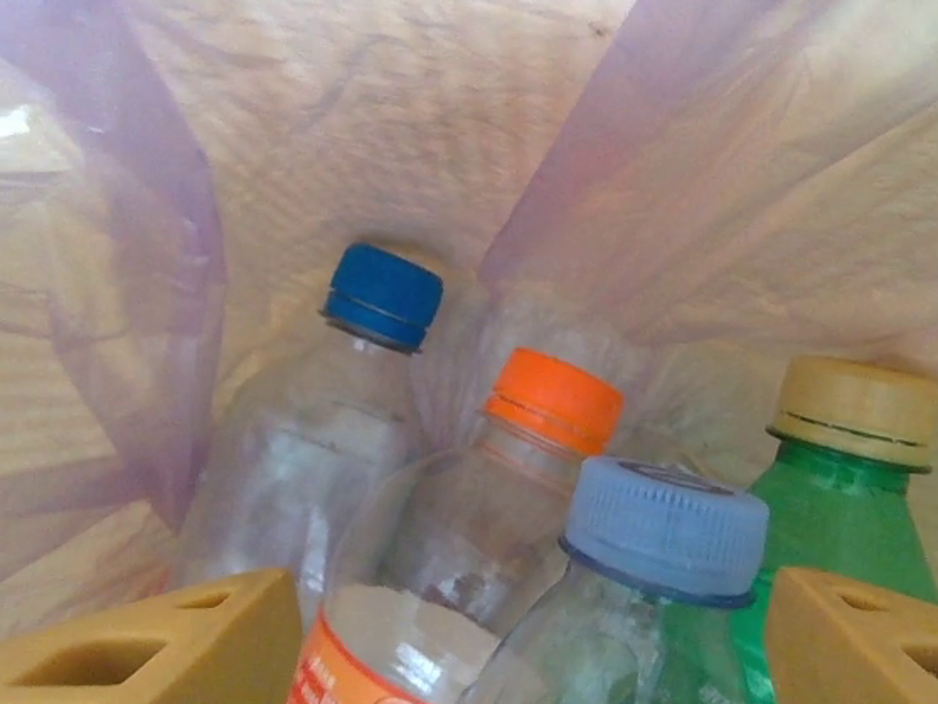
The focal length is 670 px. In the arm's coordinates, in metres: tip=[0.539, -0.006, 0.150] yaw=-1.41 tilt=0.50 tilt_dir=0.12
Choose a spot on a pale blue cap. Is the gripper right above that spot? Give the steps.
Pale blue cap: at (666, 543)
Where the gripper would land: (529, 527)
Gap right in the image ≈ 0.020 m
Gap up in the image ≈ 0.007 m (as if seen from straight overhead; perspective puts the point's pixel below the landing spot)
Image right, in the arm's axes = (cos(yaw), sin(yaw)) = (cos(-1.41), sin(-1.41)) = (0.160, -0.987)
Image up, in the arm's axes = (-sin(yaw), cos(yaw)) = (0.987, 0.160)
Move = gap right × image right + gap up × image up = 0.020 × (0.160, -0.987) + 0.007 × (0.987, 0.160) = (0.010, -0.019) m
Goal = tip + move = (0.539, -0.006) + (0.010, -0.019) = (0.549, -0.025) m
Distance to move = √(0.010² + (-0.019)²) = 0.021 m
Lined up (within 0.02 m)? 0.021 ≥ 0.02, so no
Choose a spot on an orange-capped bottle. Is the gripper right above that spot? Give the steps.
Orange-capped bottle: at (541, 450)
Where the gripper would land: (529, 527)
Gap right in the image ≈ 0.003 m
Gap up in the image ≈ 0.015 m
Image right, in the arm's axes = (cos(yaw), sin(yaw)) = (cos(-1.41), sin(-1.41)) = (0.160, -0.987)
Image up, in the arm's axes = (-sin(yaw), cos(yaw)) = (0.987, 0.160)
Move = gap right × image right + gap up × image up = 0.003 × (0.160, -0.987) + 0.015 × (0.987, 0.160) = (0.015, -0.001) m
Goal = tip + move = (0.539, -0.006) + (0.015, -0.001) = (0.554, -0.007) m
Distance to move = √(0.015² + (-0.001)²) = 0.015 m
Lined up (within 0.02 m)? 0.015 < 0.02, so yes
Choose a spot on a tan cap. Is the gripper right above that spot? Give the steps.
Tan cap: at (859, 406)
Where the gripper would land: (529, 527)
Gap right in the image ≈ 0.065 m
Gap up in the image ≈ 0.026 m
Image right, in the arm's axes = (cos(yaw), sin(yaw)) = (cos(-1.41), sin(-1.41)) = (0.160, -0.987)
Image up, in the arm's axes = (-sin(yaw), cos(yaw)) = (0.987, 0.160)
Move = gap right × image right + gap up × image up = 0.065 × (0.160, -0.987) + 0.026 × (0.987, 0.160) = (0.036, -0.060) m
Goal = tip + move = (0.539, -0.006) + (0.036, -0.060) = (0.575, -0.066) m
Distance to move = √(0.036² + (-0.060)²) = 0.070 m
Lined up (within 0.02 m)? 0.070 ≥ 0.02, so no
